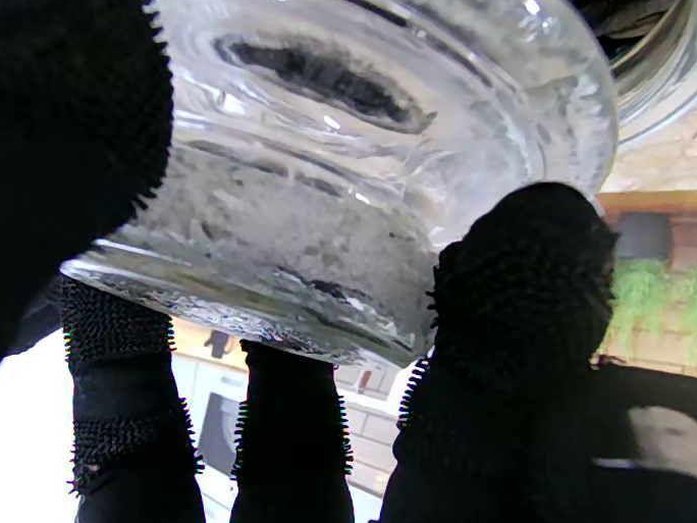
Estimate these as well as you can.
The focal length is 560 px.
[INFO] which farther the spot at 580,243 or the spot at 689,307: The spot at 689,307.
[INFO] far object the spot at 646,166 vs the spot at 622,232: The spot at 622,232.
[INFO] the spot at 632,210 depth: 57.1 cm.
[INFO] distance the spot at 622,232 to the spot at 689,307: 9.8 cm.
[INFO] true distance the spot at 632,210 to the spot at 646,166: 18.2 cm.
